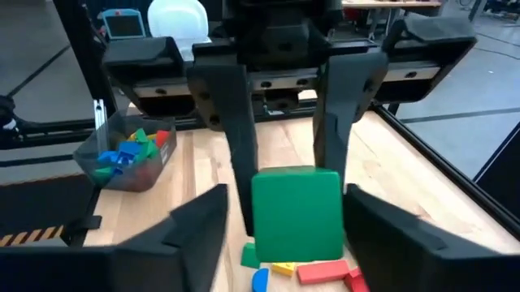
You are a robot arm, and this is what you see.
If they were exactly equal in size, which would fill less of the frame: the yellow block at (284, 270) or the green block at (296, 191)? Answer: The yellow block.
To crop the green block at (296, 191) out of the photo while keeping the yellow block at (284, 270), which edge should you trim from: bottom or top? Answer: Top.
